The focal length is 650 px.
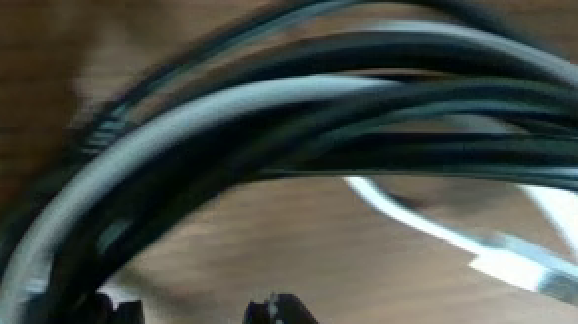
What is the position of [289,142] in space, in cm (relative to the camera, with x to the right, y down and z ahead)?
(0.0, -0.3, 9.3)

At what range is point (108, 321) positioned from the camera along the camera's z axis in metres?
0.09

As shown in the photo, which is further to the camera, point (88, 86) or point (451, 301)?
point (451, 301)

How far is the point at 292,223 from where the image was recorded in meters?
0.16

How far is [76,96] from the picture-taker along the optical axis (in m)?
0.13

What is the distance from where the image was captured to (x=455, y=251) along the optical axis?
0.642 ft

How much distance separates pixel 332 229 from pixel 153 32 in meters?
0.07

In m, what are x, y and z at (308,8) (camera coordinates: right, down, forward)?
(0.004, -0.034, 0.144)

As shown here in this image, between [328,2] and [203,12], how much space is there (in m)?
0.03

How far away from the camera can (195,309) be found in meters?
0.16

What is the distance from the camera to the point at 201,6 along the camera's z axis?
135 millimetres

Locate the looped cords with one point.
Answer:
(388,92)

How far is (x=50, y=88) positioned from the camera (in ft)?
0.41

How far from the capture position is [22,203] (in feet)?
0.40

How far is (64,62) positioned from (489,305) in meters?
0.15

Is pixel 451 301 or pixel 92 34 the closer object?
pixel 92 34
